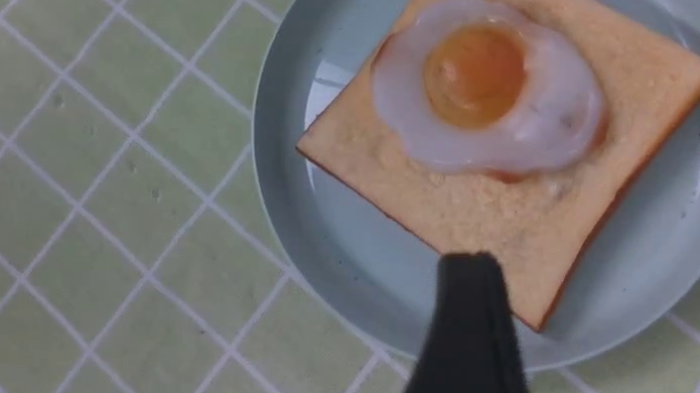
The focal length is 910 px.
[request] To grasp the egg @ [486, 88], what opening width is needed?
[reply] 8.8 cm
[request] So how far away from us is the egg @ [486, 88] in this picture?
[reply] 33.9 cm
